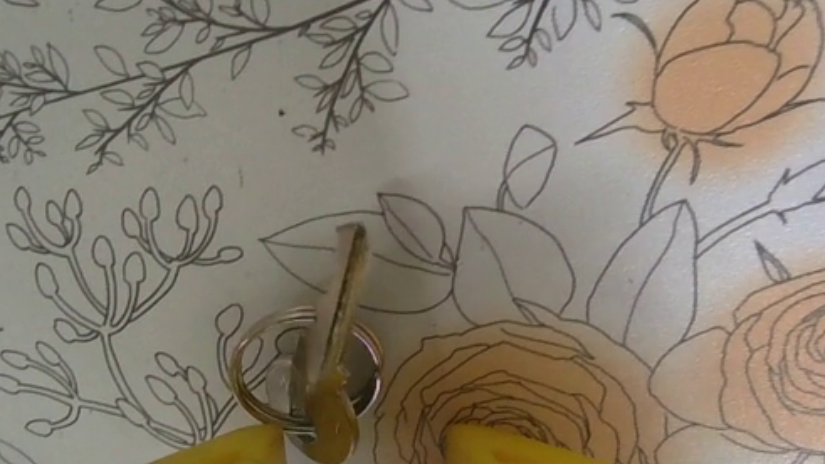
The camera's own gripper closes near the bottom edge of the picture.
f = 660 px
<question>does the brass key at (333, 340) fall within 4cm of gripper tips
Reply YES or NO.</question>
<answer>YES</answer>
